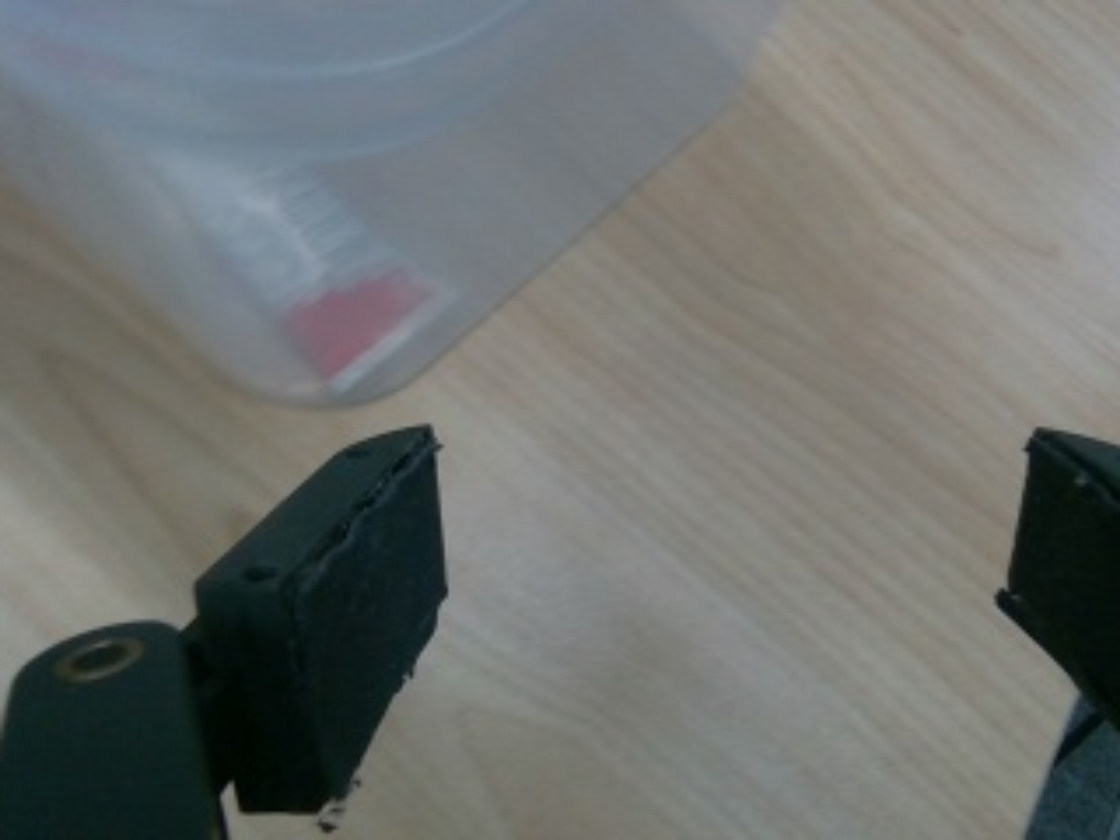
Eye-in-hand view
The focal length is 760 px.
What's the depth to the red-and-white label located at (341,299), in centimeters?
about 16.1 cm
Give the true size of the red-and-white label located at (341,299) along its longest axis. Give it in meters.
about 0.051 m
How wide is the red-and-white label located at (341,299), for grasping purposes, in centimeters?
about 2.8 cm
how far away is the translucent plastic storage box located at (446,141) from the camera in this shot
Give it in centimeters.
about 19.5 cm
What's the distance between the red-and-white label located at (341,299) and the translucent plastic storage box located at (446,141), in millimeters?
about 58 mm
